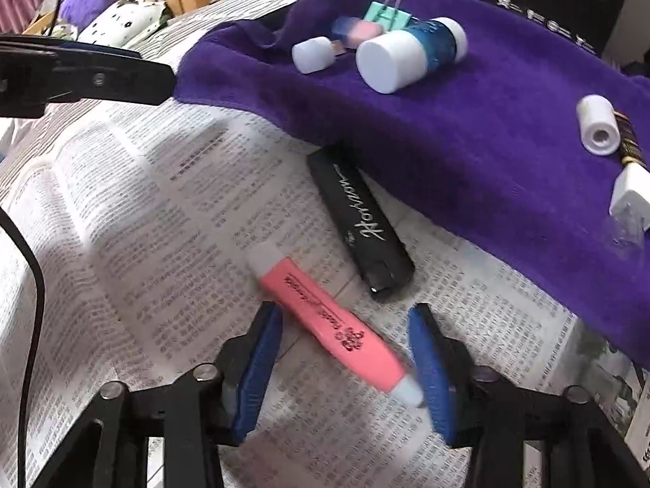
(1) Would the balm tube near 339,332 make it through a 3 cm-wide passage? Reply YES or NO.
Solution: YES.
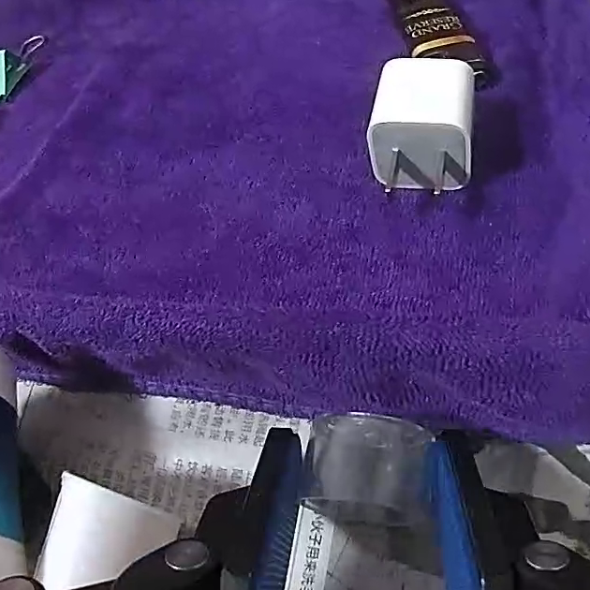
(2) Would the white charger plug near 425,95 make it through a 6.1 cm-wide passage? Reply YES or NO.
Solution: YES.
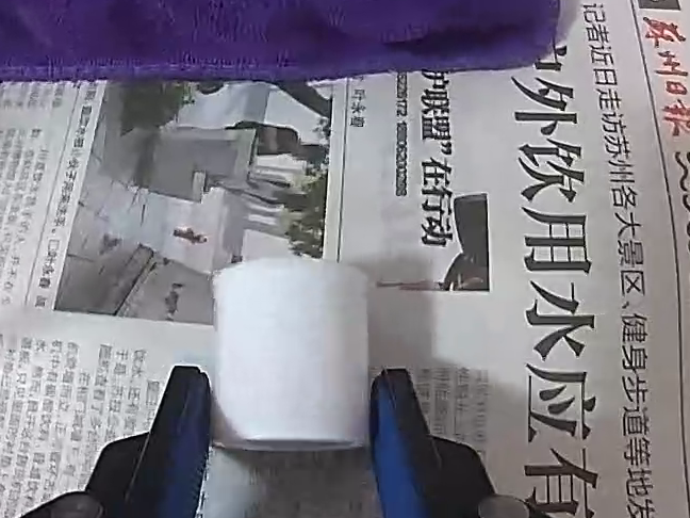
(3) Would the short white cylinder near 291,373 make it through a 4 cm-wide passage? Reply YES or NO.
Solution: YES.
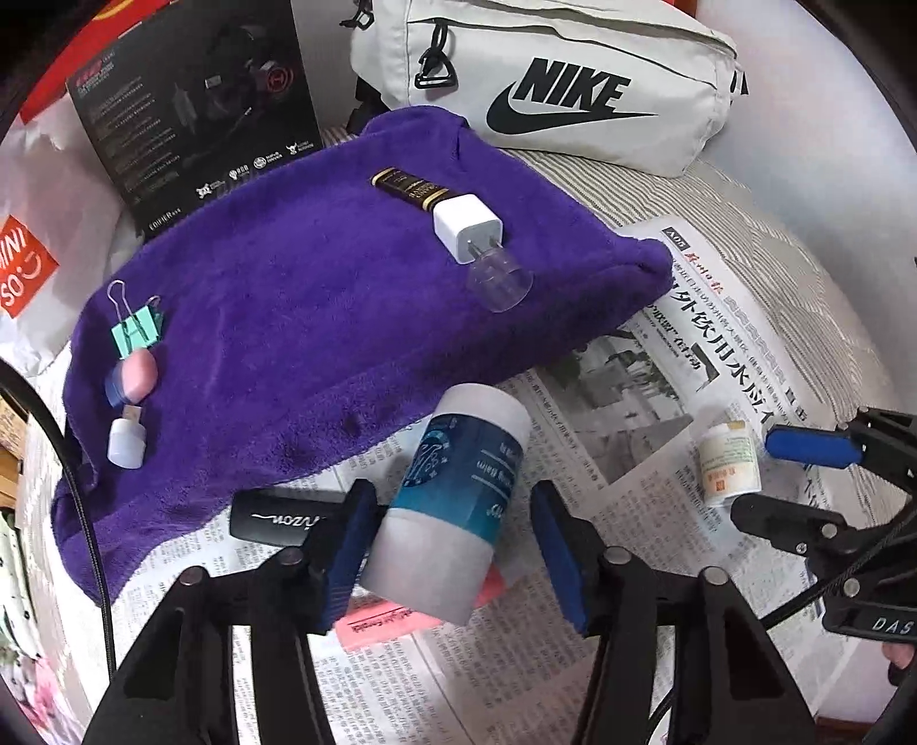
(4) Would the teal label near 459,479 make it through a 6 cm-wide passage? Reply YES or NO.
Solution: YES.
